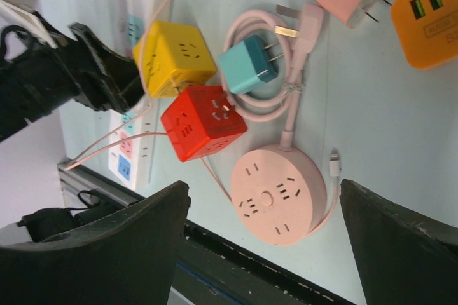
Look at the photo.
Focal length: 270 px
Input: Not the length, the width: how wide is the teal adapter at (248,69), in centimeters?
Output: 4.6
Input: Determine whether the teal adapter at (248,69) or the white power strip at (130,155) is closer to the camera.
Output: teal adapter
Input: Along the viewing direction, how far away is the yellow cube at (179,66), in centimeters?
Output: 27.4
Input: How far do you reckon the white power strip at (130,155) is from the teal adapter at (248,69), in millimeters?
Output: 291
